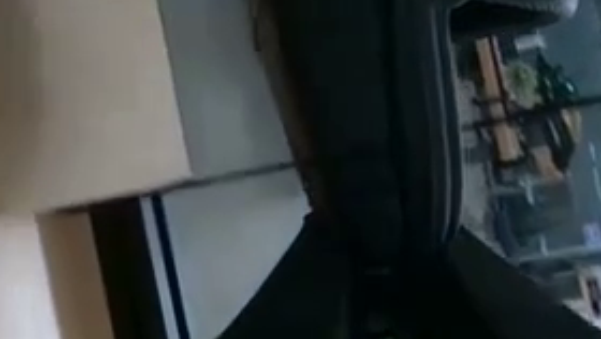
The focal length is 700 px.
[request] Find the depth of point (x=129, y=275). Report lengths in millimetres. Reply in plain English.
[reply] The camera is separated from point (x=129, y=275) by 248 mm.
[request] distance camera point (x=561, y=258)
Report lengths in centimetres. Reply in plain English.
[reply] From the viewpoint of this photo, point (x=561, y=258) is 378.7 cm away.
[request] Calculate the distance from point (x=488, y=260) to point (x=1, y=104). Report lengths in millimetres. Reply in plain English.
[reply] Point (x=488, y=260) and point (x=1, y=104) sit about 111 mm from each other.
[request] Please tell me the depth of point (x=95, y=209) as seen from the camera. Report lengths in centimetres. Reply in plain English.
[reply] The distance from the camera to point (x=95, y=209) is 24.0 cm.
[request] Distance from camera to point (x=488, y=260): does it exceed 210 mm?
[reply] No
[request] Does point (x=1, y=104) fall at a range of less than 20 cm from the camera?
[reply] Yes
